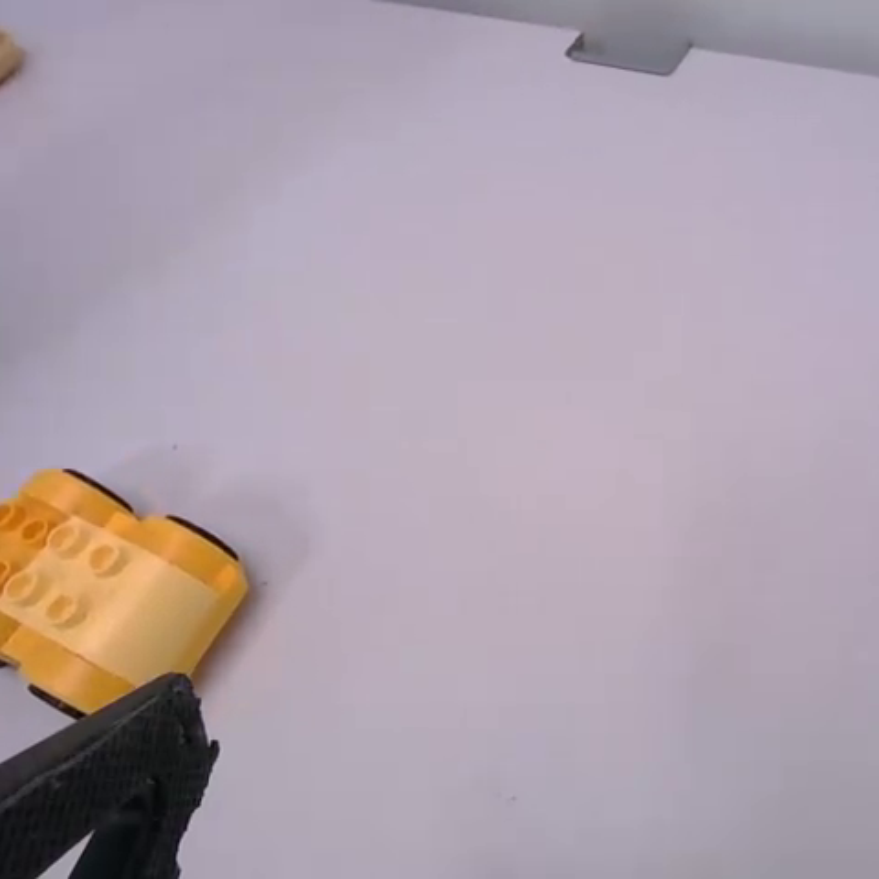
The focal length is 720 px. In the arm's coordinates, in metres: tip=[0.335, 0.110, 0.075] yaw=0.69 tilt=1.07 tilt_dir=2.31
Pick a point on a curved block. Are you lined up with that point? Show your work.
Curved block: pixel (130, 597)
Where the gripper would land if lowered vertically: (598, 829)
Gap right in the picture ~ -0.125 m
Gap up in the picture ~ 0.055 m
Picture right, in the arm's axes = (cos(yaw), sin(yaw)) = (cos(0.69), sin(0.69)) = (0.771, 0.637)
Picture up, in the arm's axes = (-sin(yaw), cos(yaw)) = (-0.637, 0.771)
Move = gap right * picture right + gap up * picture up = -0.125 * (0.771, 0.637) + 0.055 * (-0.637, 0.771) = (-0.131, -0.037) m
Goal = tip + move = (0.335, 0.110) + (-0.131, -0.037) = (0.204, 0.073) m
Distance to move = sqrt((-0.131)**2 + (-0.037)**2) = 0.136 m
Lined up (within 0.02 m)? 0.136 >= 0.02, so no
